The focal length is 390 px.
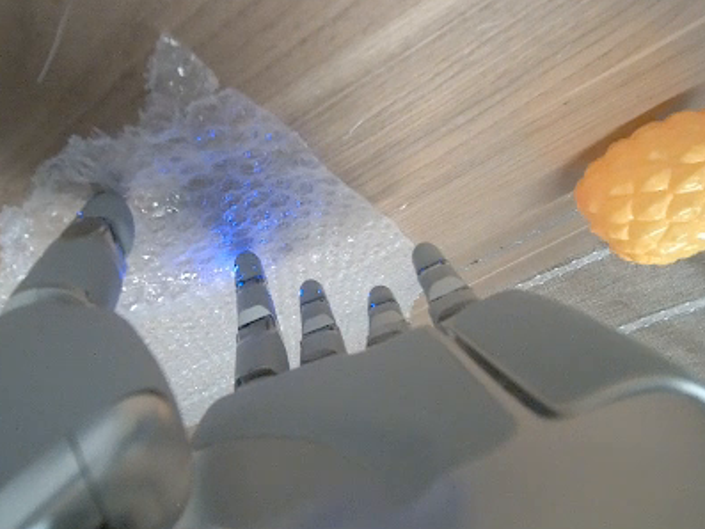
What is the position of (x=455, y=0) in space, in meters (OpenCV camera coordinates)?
(0.031, -0.077, 0.133)

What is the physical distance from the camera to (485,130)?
0.217 metres

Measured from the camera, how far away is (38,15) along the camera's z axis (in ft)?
0.239

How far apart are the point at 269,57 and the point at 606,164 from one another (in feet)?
0.894

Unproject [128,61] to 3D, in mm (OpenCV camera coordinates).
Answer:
(-57, -48, 91)

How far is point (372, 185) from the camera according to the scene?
206 mm

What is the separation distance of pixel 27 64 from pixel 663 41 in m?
0.277

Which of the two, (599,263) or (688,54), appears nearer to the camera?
(688,54)

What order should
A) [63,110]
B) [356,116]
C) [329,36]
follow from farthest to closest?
[356,116] → [329,36] → [63,110]

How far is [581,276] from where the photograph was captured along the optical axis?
0.710 m

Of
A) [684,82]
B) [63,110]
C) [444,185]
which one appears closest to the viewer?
[63,110]

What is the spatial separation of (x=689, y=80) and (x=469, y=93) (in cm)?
19.6

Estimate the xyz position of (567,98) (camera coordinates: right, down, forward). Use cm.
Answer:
(10.8, -8.0, 23.1)

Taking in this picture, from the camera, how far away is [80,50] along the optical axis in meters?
0.083

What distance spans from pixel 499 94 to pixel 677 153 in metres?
0.155

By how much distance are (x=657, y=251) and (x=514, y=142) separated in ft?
0.428

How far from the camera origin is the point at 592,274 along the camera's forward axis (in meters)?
0.707

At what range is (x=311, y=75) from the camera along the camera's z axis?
0.417 feet

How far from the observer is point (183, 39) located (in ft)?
0.312

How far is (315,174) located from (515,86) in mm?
101

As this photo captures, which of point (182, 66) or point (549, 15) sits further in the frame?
point (549, 15)

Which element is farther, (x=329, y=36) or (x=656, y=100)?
(x=656, y=100)

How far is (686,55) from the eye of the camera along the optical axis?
0.256 metres
